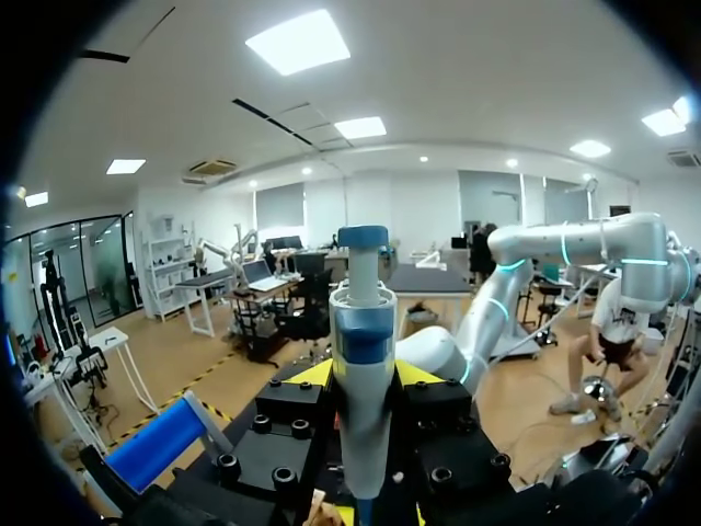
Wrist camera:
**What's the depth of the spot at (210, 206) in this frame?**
approximately 450.9cm

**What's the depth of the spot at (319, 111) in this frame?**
approximately 209.8cm

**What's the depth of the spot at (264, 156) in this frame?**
approximately 337.7cm

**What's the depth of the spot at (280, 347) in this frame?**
approximately 242.4cm

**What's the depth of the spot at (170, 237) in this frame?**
approximately 339.3cm

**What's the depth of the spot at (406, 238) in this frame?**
approximately 507.8cm

